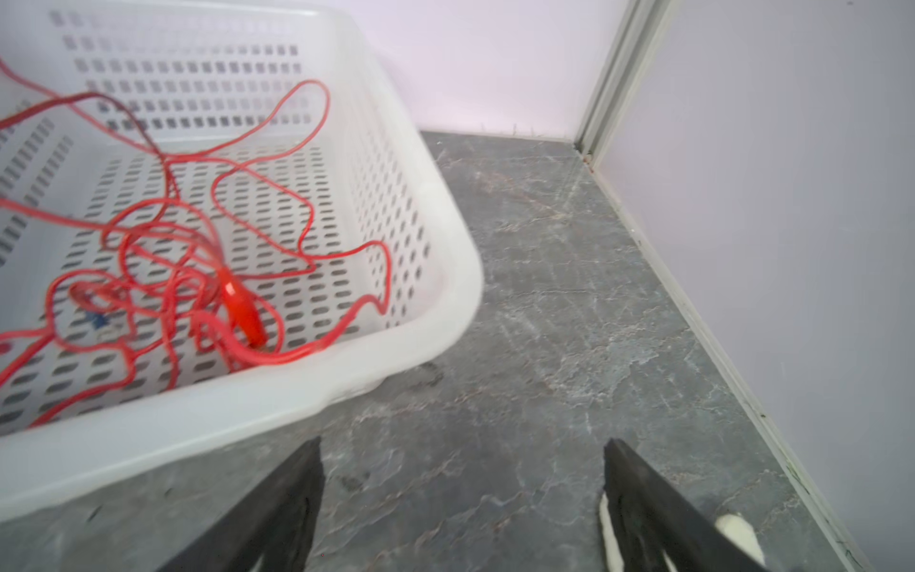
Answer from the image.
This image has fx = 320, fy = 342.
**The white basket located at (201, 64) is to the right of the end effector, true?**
No.

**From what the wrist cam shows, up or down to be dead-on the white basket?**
Up.

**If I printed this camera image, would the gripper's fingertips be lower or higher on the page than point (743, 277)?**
Lower.

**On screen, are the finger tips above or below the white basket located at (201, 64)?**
Below.

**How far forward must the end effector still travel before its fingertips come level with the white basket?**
27.0 cm.

